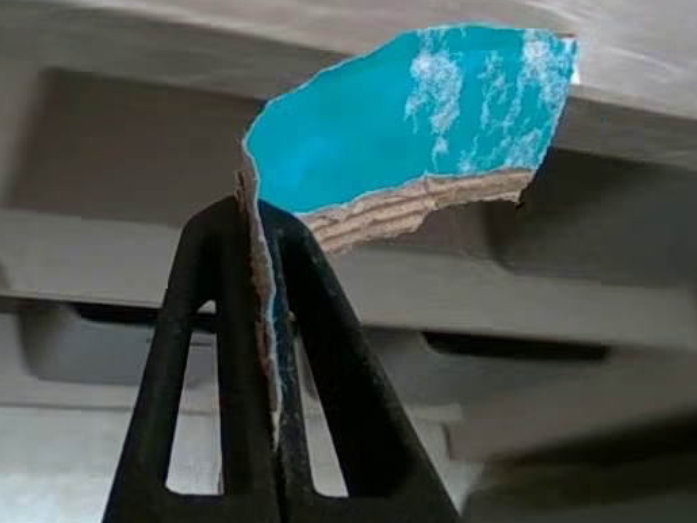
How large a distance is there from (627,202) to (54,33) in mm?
562

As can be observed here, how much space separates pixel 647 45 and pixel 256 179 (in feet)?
0.927

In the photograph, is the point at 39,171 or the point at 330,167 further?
the point at 39,171

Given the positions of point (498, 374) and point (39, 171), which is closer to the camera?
point (39, 171)

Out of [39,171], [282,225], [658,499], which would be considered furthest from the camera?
[658,499]

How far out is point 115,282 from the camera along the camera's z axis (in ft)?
2.184

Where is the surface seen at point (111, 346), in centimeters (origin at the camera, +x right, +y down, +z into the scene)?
(-23.1, 8.2, 83.1)

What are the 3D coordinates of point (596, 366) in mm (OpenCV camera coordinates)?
(273, 120, 1076)

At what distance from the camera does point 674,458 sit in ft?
3.348

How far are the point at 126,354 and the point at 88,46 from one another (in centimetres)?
64.0

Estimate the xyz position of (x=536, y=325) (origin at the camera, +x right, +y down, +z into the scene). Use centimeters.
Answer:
(16.7, 5.9, 85.9)

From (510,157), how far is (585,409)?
0.986 m

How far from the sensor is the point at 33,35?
256 mm

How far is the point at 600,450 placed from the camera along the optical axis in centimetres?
110.4

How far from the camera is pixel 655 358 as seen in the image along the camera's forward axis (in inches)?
39.61

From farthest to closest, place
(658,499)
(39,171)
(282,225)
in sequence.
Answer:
(658,499), (39,171), (282,225)

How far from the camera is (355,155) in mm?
133

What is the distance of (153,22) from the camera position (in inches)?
10.20

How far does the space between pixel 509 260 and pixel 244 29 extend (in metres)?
0.614

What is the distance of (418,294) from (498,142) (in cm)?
66.1

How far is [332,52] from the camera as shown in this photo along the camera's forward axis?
0.289m

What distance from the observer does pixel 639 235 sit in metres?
0.749

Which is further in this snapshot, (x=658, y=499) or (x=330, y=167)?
(x=658, y=499)
